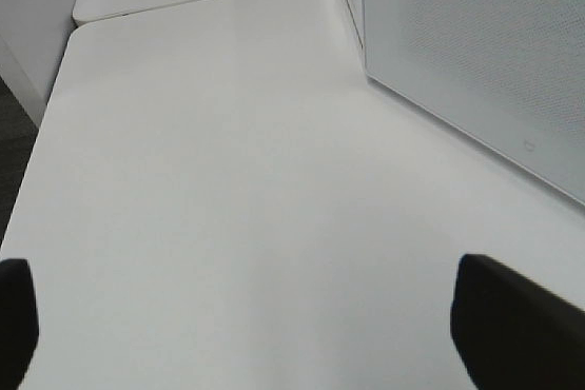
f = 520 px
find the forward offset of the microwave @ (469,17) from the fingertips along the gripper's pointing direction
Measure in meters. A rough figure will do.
Still 0.29 m.

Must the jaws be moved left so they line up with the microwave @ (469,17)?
no

